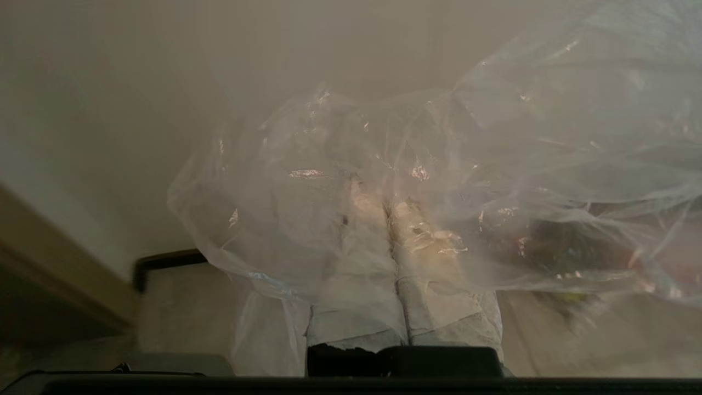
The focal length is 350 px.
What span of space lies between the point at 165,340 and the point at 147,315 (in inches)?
3.15

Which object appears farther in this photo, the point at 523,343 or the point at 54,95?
the point at 523,343

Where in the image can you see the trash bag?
(439, 181)

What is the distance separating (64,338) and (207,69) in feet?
2.18

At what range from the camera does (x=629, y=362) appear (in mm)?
652

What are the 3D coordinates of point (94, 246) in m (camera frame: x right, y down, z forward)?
(-0.497, 0.093, 0.680)

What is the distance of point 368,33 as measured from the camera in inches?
19.18

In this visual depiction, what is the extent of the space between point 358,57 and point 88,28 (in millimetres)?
340

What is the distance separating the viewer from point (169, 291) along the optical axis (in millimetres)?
801

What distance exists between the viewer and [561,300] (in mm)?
737

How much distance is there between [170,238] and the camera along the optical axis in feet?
2.60

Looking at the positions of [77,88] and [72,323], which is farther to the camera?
[72,323]

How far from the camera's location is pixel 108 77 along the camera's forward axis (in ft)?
1.57

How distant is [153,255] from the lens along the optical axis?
2.725ft

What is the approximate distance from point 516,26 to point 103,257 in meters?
0.84

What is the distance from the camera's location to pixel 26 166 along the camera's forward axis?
0.56 metres

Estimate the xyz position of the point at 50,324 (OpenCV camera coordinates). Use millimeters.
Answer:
(-586, 245, 683)

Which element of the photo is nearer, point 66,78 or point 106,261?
point 66,78
